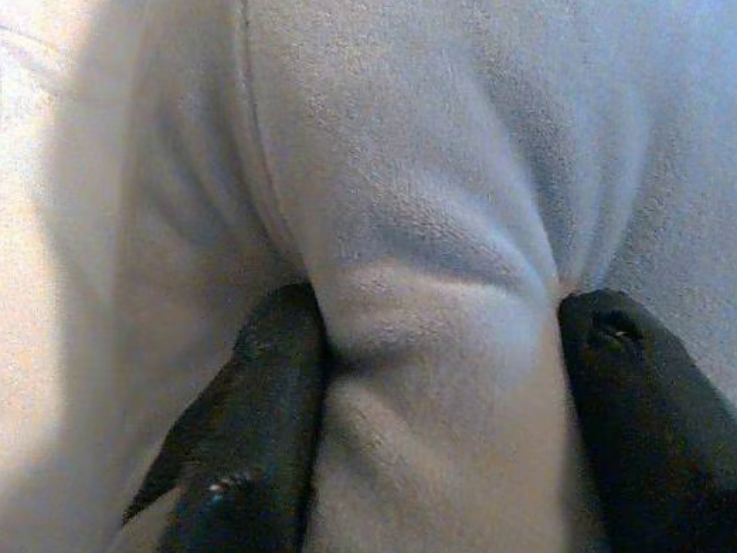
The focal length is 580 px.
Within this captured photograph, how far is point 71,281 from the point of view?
0.418ft

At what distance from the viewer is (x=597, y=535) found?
6.9 centimetres

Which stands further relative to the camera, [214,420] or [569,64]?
[569,64]

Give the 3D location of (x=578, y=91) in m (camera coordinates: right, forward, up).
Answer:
(0.033, 0.089, 0.029)

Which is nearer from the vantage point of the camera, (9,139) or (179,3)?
(179,3)

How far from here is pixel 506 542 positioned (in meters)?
0.066

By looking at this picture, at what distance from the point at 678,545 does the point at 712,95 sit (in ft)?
0.268

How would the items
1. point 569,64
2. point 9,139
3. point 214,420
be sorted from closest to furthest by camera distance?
point 214,420, point 569,64, point 9,139

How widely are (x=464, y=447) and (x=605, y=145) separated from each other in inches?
2.16

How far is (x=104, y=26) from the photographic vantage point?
17.9 centimetres

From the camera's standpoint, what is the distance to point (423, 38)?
0.269 ft

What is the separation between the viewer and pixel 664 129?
10.0 cm

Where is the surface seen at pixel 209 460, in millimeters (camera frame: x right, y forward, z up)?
(-17, 63, -20)

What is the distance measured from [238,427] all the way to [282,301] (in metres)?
0.026

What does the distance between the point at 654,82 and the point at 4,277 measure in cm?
13.1

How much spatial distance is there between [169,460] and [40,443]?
6.6 cm

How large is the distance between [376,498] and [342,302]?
0.087ft

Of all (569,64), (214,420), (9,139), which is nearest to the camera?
(214,420)

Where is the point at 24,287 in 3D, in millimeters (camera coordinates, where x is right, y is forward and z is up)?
(-71, 124, -2)

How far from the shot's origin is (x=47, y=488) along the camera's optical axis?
0.113 m

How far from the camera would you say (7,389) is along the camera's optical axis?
0.379ft

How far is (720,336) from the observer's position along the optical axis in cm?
10.0
